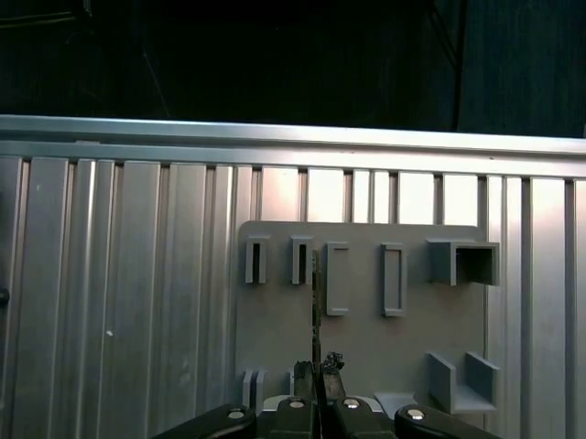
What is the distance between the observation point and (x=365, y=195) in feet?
1.033

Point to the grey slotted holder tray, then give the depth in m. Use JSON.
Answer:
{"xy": [366, 347], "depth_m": 0.301}

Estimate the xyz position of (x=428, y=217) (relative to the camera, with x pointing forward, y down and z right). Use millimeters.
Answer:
(314, -6, 119)

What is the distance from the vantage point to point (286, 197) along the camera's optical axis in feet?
1.026

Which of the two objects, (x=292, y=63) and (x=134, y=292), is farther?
(x=292, y=63)

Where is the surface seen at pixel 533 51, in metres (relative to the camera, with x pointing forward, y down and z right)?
(1.162, -0.560, 0.783)

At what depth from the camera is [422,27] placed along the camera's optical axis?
1146 millimetres

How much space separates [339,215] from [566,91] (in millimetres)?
1261

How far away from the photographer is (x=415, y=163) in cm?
31.8

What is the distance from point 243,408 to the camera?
0.107 m

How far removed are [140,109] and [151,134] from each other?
90.6 centimetres

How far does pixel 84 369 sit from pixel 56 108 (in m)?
1.088

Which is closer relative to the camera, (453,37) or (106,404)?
(106,404)

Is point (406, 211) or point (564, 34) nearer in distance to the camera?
point (406, 211)

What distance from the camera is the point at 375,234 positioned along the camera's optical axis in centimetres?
30.6

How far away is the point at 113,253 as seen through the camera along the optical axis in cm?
30.7

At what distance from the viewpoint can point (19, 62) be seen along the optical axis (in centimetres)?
111.9

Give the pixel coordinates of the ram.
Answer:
[314, 293]

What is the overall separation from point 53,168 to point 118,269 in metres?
0.104
